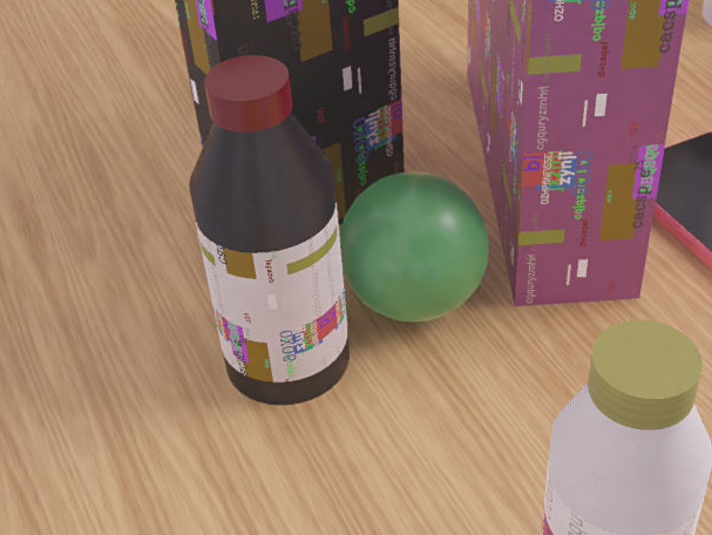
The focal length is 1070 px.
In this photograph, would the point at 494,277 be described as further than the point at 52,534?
Yes

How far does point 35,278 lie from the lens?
0.526 m

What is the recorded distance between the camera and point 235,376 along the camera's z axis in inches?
18.04

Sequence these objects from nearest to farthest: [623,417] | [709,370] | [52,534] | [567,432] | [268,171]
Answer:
1. [623,417]
2. [567,432]
3. [268,171]
4. [52,534]
5. [709,370]

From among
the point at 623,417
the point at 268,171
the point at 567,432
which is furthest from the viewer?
the point at 268,171

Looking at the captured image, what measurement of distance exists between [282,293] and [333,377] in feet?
0.204

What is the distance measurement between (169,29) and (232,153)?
1.138ft

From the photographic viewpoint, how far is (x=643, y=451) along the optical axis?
30.0 cm

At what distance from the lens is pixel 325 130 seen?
501 millimetres

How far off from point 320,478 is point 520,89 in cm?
17.5

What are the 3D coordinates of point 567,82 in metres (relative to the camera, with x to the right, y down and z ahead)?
(0.081, -0.071, 0.412)

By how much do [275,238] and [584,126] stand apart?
133 mm

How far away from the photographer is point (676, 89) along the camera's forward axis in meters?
0.616

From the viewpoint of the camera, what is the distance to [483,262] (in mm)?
464

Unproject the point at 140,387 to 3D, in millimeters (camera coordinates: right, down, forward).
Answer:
(-94, 53, 469)

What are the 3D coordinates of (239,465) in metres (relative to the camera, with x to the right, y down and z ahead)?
(-0.047, 0.080, 0.434)

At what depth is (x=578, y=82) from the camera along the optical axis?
41.2 centimetres

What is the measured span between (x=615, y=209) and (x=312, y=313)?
138mm

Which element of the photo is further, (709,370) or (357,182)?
(357,182)

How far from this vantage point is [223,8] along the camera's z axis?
43.3 centimetres

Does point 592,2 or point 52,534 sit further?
point 52,534

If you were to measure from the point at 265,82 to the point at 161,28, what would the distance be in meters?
0.353

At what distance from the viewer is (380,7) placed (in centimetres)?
47.9
